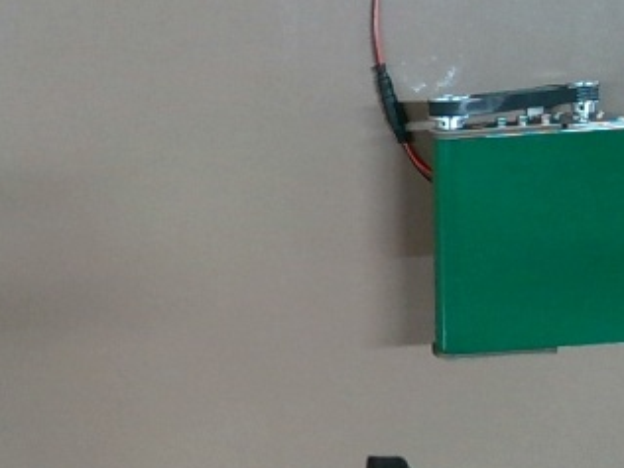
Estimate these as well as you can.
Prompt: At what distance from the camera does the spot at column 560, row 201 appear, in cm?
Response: 52.6 centimetres

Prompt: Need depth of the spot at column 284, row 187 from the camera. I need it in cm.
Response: 57.1 centimetres

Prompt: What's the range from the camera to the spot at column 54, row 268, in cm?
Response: 56.3 centimetres

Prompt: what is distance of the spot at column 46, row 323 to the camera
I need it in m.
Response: 0.574 metres

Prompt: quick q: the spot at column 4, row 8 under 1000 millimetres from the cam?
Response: yes

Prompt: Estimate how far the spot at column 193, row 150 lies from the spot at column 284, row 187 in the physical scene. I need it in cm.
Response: 7.3 centimetres

